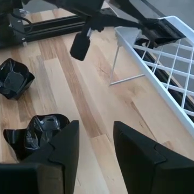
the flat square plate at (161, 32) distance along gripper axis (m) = 0.24
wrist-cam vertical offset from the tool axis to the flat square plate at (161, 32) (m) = 0.05 up
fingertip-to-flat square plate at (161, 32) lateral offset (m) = 0.13 right
